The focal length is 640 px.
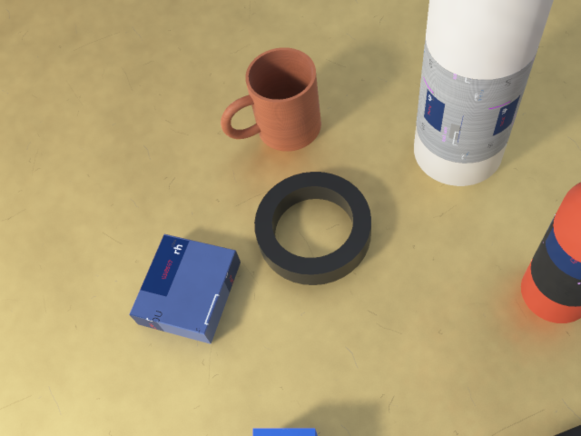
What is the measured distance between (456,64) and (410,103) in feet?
0.632

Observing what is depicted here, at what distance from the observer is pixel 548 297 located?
0.518 metres

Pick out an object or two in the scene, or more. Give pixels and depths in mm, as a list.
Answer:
- box (186, 288): 572 mm
- mug (283, 115): 615 mm

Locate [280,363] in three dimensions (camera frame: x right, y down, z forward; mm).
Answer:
(-9, 127, 558)

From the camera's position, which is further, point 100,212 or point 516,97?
point 100,212

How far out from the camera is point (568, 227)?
0.440m

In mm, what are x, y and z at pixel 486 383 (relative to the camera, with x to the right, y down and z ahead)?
(163, 138, 531)

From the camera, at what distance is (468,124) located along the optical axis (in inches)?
21.28

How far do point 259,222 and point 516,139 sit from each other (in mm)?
274

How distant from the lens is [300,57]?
0.628 metres

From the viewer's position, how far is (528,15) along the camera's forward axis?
43.8cm

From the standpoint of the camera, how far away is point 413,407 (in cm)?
52.8

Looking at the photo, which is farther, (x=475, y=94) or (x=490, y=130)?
(x=490, y=130)

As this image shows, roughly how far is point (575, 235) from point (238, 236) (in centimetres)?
30.9

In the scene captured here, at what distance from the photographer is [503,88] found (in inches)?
19.76

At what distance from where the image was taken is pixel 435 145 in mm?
587

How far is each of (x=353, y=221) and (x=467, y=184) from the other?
123 mm

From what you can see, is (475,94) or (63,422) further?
(63,422)
